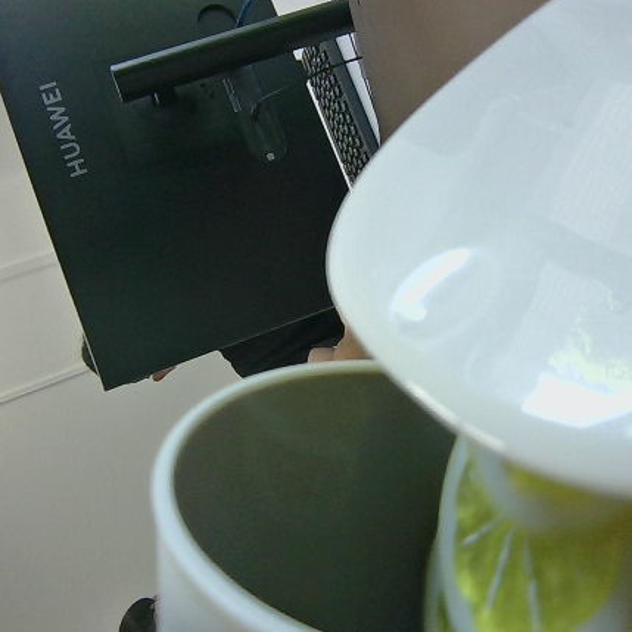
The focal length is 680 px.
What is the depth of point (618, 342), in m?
0.124
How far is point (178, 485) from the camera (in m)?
0.123
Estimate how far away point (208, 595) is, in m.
0.098
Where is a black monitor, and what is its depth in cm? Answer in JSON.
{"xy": [142, 156], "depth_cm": 71.8}
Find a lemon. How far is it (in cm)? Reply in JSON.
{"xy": [554, 562], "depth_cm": 11.0}
